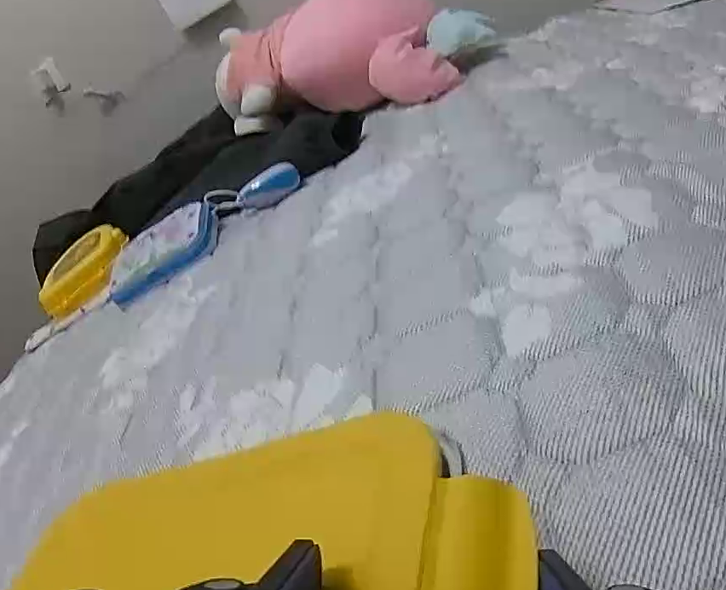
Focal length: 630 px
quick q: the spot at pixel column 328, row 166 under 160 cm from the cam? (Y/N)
Y.
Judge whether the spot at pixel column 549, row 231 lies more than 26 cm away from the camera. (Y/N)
Y.
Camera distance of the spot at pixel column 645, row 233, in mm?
Around 334 mm.
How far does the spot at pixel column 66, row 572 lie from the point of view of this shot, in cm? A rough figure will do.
Close to 18 cm.
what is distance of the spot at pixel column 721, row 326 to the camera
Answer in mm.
245 mm, roughly.
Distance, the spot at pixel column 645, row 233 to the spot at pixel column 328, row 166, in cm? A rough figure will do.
roughly 52 cm
